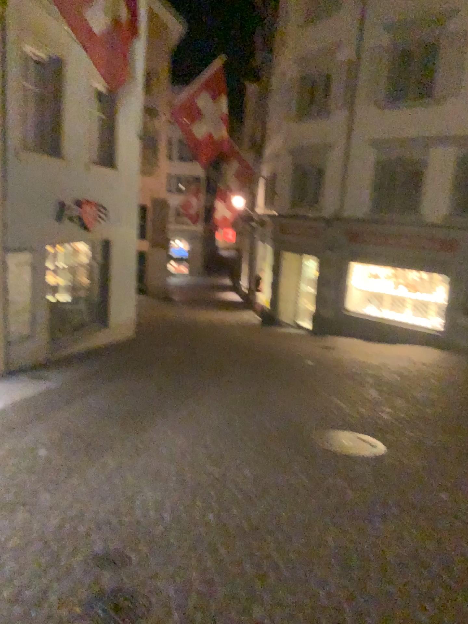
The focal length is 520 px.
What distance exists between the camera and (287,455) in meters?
4.66

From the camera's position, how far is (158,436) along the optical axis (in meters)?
4.94

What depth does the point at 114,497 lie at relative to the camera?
366 cm

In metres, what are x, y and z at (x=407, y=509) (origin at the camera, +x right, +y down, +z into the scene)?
(1.25, 1.47, 3.77)

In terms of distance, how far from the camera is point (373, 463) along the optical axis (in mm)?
4621

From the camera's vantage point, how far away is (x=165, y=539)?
3117 mm

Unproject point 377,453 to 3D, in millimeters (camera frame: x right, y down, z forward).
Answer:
(1345, 1378, 4855)

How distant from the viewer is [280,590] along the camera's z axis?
2.66 m

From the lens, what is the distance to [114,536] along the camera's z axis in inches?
123

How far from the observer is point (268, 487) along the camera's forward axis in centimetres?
399

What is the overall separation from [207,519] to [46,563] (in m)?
1.04

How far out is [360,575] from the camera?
285 cm

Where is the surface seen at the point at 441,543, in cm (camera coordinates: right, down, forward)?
(131, 150, 328)

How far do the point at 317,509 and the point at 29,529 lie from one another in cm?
189
